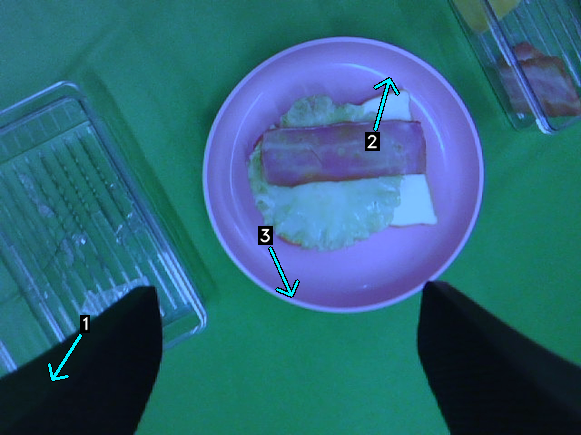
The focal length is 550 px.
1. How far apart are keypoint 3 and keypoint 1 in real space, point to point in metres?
0.275
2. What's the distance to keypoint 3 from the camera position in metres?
0.357
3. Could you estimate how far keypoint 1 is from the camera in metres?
0.085
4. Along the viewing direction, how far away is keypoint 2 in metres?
0.372
